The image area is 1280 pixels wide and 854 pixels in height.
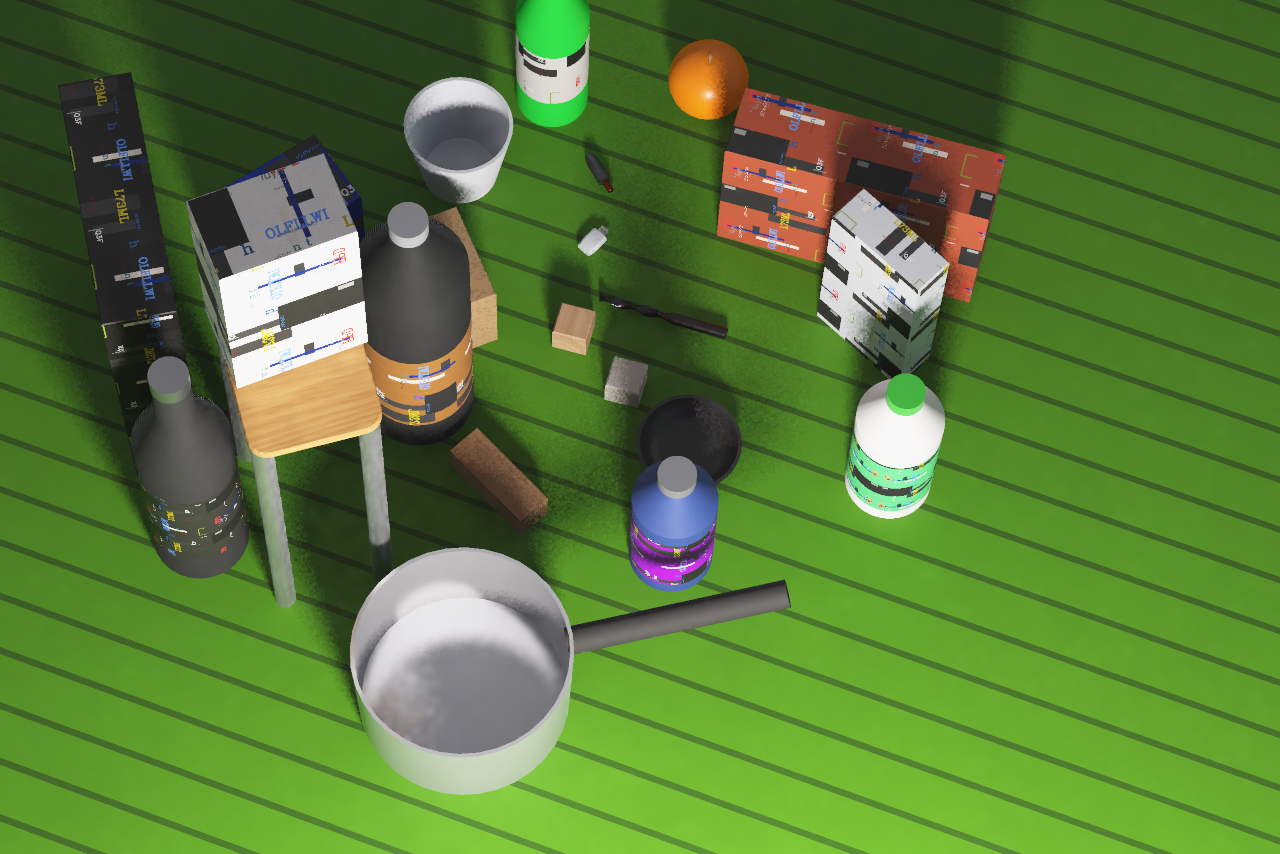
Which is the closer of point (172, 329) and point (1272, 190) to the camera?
point (172, 329)

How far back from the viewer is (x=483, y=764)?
2.91m

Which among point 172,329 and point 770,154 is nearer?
point 172,329

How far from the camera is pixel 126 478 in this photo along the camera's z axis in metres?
3.07

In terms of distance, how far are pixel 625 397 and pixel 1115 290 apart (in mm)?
417

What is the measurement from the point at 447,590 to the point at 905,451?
0.38 meters

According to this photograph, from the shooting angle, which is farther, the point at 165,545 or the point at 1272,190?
the point at 1272,190

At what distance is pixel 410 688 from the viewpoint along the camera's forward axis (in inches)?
118.16

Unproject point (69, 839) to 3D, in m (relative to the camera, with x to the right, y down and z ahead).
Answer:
(-0.437, 0.316, 2.949)

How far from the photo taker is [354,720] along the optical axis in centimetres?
299.4

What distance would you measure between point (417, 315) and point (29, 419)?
0.40 meters

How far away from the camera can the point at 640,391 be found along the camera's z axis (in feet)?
10.14

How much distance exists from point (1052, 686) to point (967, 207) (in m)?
0.38

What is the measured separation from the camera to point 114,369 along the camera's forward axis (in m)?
2.89

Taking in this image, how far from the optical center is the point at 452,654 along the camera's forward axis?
9.887 ft

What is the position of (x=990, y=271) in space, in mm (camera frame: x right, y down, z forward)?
(288, -128, 3166)

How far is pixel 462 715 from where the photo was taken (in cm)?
299.3
